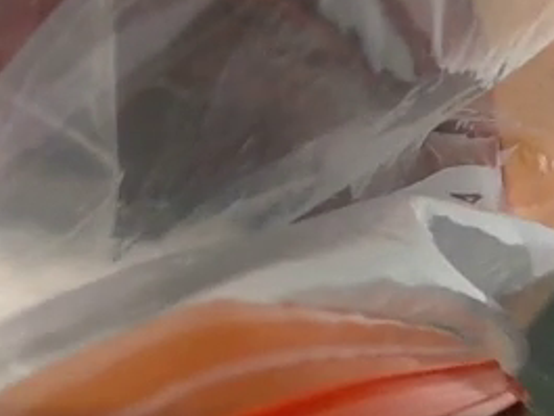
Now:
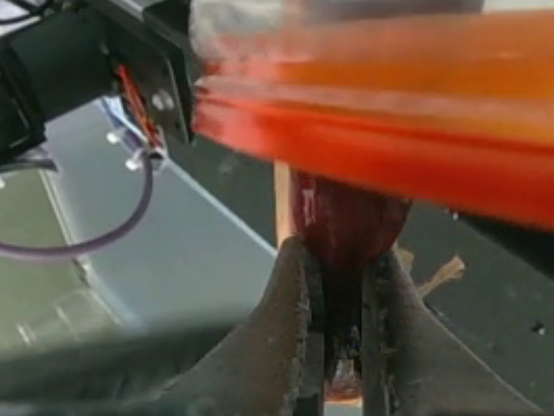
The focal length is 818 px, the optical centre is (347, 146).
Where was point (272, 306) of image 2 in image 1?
on the gripper
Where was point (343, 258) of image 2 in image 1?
moved
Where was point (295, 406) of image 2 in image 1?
on the gripper
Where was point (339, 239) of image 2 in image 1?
moved
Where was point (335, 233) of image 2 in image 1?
moved
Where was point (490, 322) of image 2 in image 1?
out of view
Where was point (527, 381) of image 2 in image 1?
out of view
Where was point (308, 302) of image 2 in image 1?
on the gripper
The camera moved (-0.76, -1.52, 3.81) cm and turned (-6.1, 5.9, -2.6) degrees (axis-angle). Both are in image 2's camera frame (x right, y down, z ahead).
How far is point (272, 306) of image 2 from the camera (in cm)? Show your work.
Match in image 1: it moves with the camera, so can't triangulate
Estimated depth ≈ 10.7 cm
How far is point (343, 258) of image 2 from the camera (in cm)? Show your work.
Match in image 1: it moved, so can't triangulate
Estimated depth ≈ 12.8 cm
